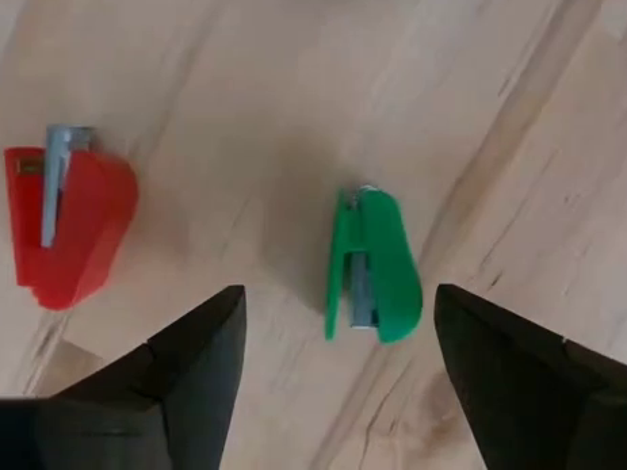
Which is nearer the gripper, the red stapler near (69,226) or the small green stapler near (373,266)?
the small green stapler

